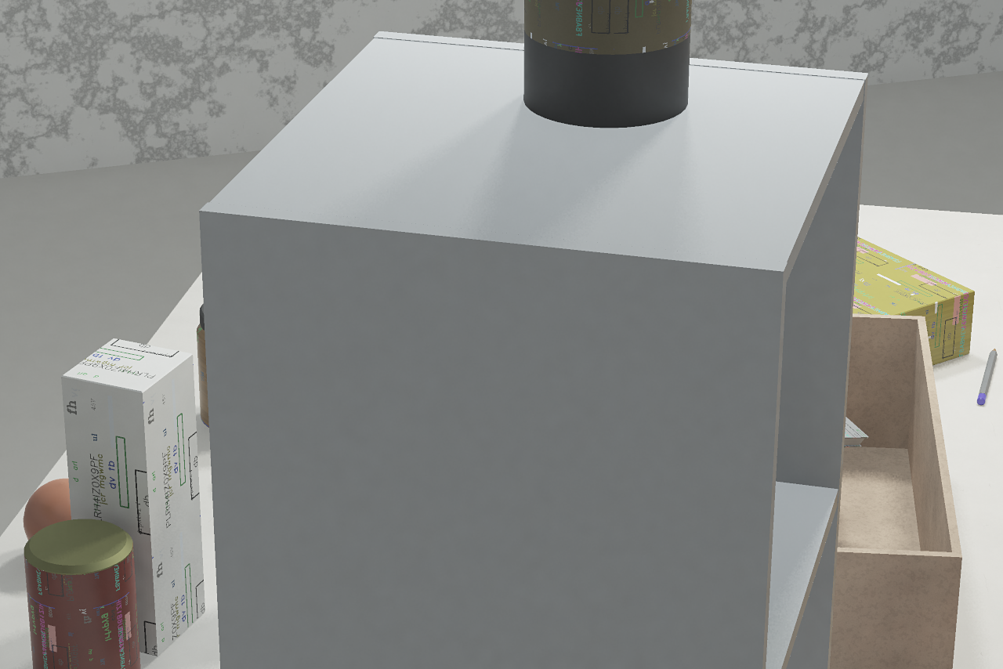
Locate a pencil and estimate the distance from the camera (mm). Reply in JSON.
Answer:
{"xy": [986, 377], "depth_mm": 2283}

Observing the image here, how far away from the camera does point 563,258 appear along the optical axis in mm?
1215

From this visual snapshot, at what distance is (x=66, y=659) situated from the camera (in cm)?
179.1

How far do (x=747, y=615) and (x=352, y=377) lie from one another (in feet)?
0.73

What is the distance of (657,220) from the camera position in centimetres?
124.7

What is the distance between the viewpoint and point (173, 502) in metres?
1.85

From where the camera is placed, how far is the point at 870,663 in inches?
70.82

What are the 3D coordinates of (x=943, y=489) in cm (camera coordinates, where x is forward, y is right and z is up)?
(184.8, 31.1, -10.9)

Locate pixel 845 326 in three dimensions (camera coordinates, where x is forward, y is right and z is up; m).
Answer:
(1.497, 0.196, 0.005)

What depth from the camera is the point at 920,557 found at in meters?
1.76

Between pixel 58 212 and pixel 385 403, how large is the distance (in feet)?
12.67

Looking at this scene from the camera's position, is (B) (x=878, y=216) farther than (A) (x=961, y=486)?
Yes

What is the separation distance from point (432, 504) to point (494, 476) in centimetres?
3.6

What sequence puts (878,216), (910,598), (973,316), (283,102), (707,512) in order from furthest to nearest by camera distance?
1. (283,102)
2. (878,216)
3. (973,316)
4. (910,598)
5. (707,512)

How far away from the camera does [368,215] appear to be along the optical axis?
4.107 ft

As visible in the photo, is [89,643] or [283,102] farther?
[283,102]

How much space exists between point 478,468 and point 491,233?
0.395 feet

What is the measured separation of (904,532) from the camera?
2.04 meters
